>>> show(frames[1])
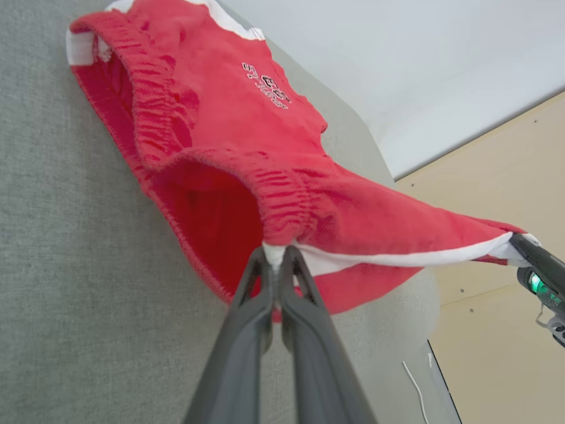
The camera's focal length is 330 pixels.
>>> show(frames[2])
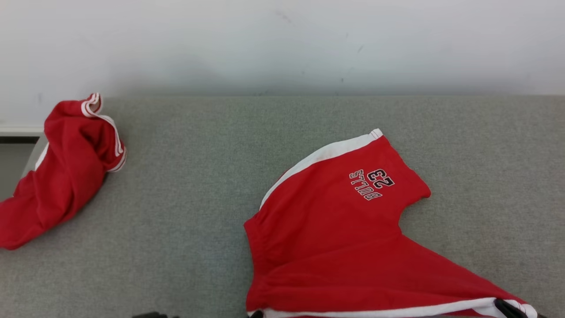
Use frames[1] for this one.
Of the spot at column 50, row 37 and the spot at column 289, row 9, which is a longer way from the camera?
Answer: spot at column 289, row 9
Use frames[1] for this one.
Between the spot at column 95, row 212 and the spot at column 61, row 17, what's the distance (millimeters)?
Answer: 139
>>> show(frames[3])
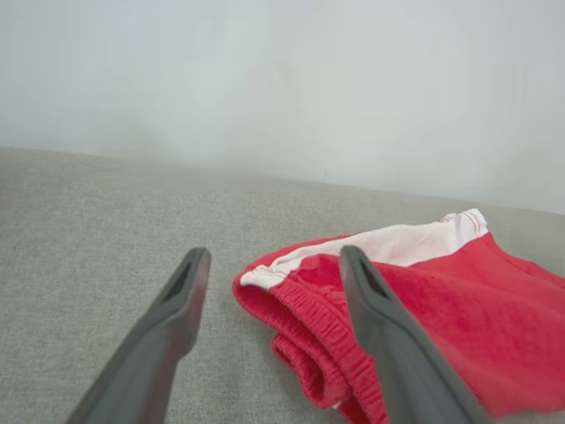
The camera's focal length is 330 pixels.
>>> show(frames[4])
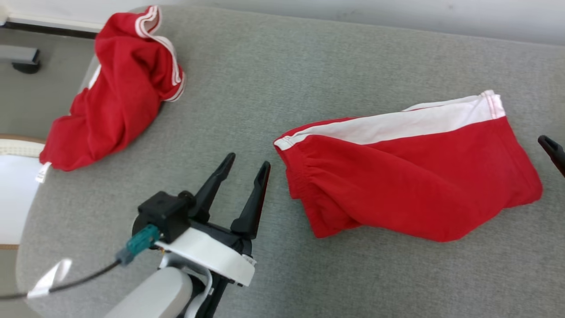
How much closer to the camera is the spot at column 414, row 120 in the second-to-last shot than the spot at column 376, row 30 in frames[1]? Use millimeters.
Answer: 191
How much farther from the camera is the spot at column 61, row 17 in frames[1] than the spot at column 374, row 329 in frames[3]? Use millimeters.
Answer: 118
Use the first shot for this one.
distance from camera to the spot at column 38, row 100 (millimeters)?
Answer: 159
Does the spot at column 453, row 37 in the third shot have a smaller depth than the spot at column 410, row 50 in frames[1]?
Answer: yes
